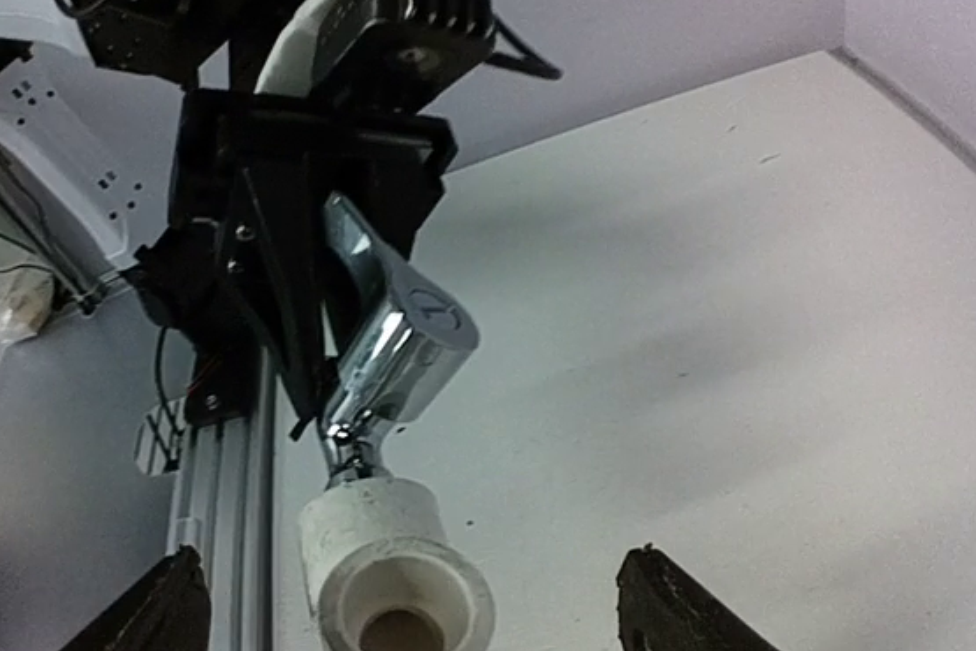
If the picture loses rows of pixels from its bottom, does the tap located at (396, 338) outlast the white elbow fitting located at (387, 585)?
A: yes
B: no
A: yes
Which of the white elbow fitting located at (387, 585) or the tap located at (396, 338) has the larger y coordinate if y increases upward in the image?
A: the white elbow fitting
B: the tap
B: the tap
